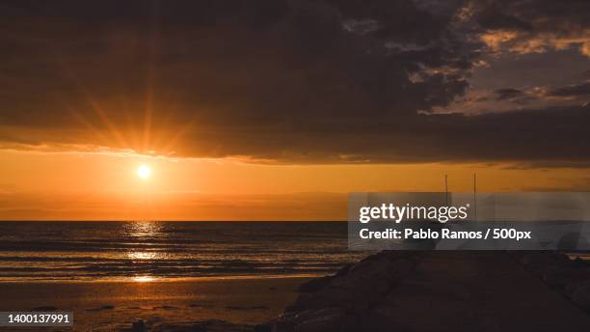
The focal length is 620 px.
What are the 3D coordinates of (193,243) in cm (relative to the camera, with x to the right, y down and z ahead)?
(-1234, 942, 7462)

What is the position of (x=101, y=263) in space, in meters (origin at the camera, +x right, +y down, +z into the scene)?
(-13.21, 6.69, 42.03)

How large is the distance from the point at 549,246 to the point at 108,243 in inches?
1886

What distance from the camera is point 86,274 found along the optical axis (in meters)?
33.2

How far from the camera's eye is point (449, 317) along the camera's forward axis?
38.5 feet

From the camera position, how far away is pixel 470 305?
1320cm

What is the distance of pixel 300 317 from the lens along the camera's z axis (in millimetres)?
10852

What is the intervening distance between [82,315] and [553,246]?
150ft

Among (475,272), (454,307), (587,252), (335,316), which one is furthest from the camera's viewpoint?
(587,252)

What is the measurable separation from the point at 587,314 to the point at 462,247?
92.8 feet

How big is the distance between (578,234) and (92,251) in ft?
152

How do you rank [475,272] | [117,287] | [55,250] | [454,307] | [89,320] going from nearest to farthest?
1. [454,307]
2. [89,320]
3. [475,272]
4. [117,287]
5. [55,250]

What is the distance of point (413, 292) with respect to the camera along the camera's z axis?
51.9ft

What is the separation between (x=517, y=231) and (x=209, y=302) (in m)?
43.0

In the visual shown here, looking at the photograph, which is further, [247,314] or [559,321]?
[247,314]

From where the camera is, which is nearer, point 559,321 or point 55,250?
point 559,321

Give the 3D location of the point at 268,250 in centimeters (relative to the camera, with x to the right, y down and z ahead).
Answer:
(-258, 820, 5975)

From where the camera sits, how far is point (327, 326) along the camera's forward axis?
10.0m

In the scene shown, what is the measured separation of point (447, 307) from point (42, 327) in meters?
9.28

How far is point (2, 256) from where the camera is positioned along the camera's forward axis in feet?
162

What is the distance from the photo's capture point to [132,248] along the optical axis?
2518 inches

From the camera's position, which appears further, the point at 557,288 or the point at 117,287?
the point at 117,287

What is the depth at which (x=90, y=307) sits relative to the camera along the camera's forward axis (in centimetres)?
1850
